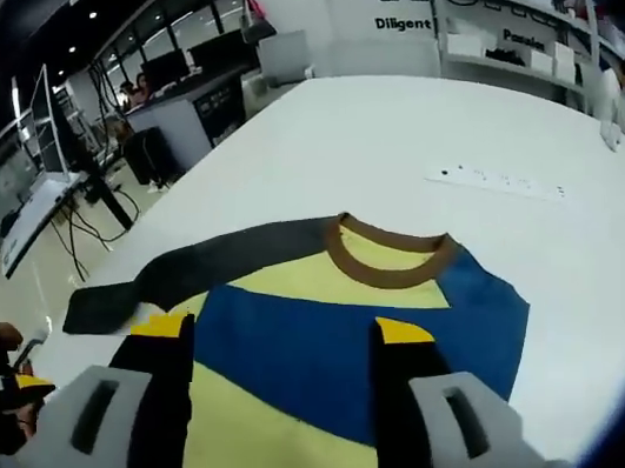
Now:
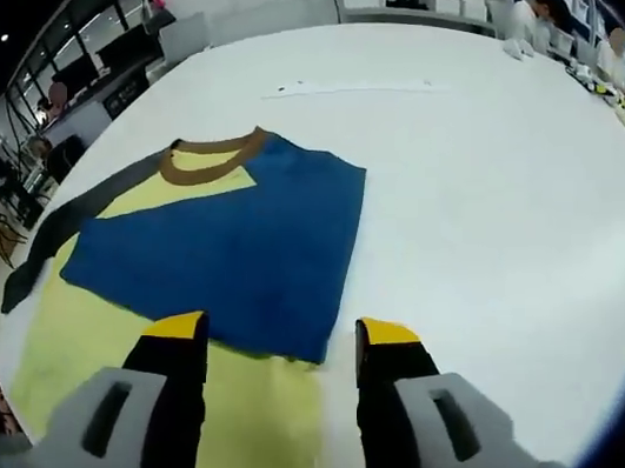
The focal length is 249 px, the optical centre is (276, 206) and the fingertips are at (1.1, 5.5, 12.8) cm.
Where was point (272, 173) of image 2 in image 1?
[463, 296]
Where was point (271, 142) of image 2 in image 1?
[459, 255]
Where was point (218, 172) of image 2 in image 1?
[407, 279]
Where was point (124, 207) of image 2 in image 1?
[278, 287]
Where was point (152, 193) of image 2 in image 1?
[319, 281]
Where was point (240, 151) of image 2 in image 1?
[430, 257]
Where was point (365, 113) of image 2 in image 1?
[524, 230]
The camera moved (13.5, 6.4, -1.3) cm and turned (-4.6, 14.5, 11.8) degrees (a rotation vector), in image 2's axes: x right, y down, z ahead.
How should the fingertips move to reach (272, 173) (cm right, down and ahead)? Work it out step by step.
Match in image 1: (463, 296)
Lens distortion: too large to triangulate
Depth by eye ≈ 22.1 cm
Right of the camera = (x - centre x) · depth / focal length = (272 - 276) · 22.1 / 249 = -0.4 cm
Down from the camera = (y - centre y) · depth / focal length = (173 - 206) · 22.1 / 249 = -2.9 cm
From the fingertips = (right, down, depth) - fingertips = (-0.4, -2.9, 22.1) - (1.1, 5.5, 12.8) = (-1.5, -8.4, 9.3) cm
Between the fingers? no
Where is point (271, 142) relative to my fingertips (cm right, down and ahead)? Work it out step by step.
Match in image 1: (459, 255)
Lens distortion: too large to triangulate
Depth by eye ≈ 24.5 cm
Right of the camera = (x - centre x) · depth / focal length = (271 - 276) · 24.5 / 249 = -0.5 cm
Down from the camera = (y - centre y) · depth / focal length = (142 - 206) · 24.5 / 249 = -6.3 cm
From the fingertips = (right, down, depth) - fingertips = (-0.5, -6.3, 24.5) - (1.1, 5.5, 12.8) = (-1.6, -11.8, 11.7) cm
Between the fingers? no
